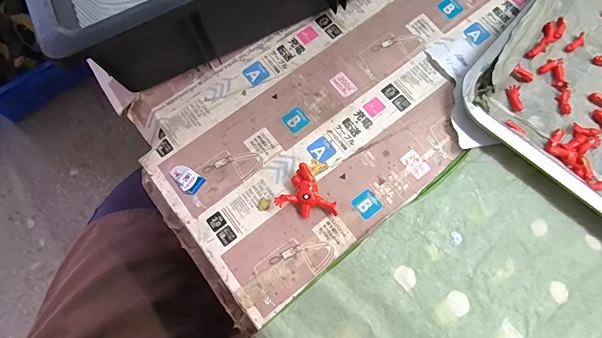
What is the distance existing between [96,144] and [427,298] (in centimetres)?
114.7

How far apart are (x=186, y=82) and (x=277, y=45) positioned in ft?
0.303

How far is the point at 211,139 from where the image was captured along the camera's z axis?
1.042 ft

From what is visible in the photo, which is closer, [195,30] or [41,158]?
[195,30]

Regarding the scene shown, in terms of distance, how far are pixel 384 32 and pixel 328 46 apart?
0.182 ft

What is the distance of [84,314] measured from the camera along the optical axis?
0.386 m

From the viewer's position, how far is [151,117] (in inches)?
12.96

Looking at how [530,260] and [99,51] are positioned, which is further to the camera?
[530,260]

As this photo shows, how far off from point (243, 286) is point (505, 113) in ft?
0.882

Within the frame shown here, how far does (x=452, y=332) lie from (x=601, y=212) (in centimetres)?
15.3

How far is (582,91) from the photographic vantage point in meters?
0.325

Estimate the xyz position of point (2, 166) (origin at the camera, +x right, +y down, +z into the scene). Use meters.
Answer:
(-0.951, -0.006, 1.151)

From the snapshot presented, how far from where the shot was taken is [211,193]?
303 mm

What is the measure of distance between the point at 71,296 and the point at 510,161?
0.473 meters

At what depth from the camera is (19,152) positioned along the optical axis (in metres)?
1.155

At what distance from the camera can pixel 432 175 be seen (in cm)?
30.6

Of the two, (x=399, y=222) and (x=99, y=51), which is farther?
(x=399, y=222)

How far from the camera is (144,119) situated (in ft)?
1.120

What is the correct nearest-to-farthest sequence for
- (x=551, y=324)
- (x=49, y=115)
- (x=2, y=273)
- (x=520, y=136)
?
(x=551, y=324)
(x=520, y=136)
(x=2, y=273)
(x=49, y=115)

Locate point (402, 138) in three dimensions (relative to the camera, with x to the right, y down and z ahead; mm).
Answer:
(89, -26, 315)

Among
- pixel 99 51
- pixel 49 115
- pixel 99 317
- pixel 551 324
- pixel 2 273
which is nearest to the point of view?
pixel 99 51

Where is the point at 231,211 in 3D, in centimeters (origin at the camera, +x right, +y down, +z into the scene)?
(-5.7, 3.5, 29.8)

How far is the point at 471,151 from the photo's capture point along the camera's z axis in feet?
1.013
